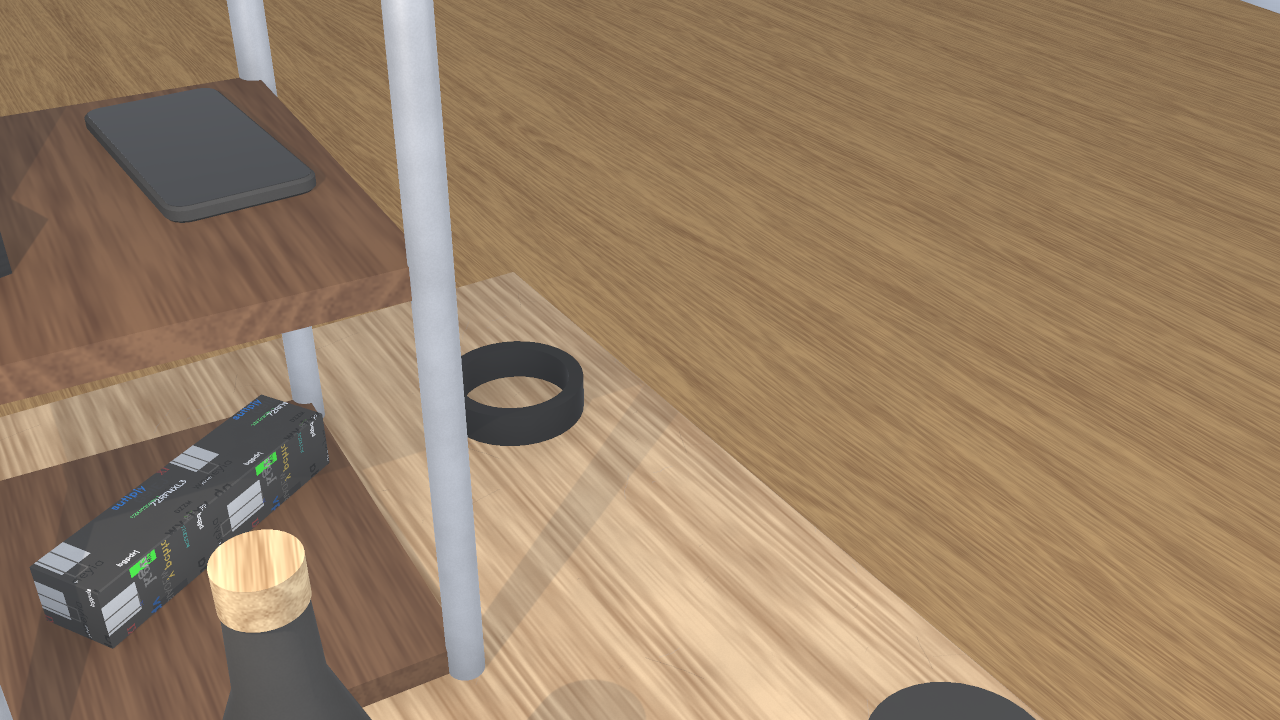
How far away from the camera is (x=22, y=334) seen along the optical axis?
0.493 m

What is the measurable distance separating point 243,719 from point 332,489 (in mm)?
366

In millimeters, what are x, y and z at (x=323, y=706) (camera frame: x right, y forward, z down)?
(-107, 426, 117)

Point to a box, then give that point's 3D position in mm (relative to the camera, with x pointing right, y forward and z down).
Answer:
(179,520), at (-252, 691, 88)

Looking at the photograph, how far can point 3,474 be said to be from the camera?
0.815 meters

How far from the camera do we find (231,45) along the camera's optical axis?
3590 millimetres

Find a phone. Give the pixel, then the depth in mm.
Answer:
(198,154), 624 mm

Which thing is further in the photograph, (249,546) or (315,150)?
(315,150)

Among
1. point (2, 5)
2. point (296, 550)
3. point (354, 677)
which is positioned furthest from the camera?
point (2, 5)

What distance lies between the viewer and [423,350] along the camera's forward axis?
1.840 feet

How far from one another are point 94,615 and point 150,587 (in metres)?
0.032

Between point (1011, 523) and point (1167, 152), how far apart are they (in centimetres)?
154.9

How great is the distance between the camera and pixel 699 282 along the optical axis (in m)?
2.423

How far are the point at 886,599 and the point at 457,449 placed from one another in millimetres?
279

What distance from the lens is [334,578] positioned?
0.710m

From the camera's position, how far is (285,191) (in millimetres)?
597

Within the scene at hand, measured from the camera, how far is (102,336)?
49.2 centimetres

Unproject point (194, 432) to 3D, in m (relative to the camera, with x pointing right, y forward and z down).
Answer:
(-0.292, 0.828, 0.048)

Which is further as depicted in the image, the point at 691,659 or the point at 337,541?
the point at 337,541
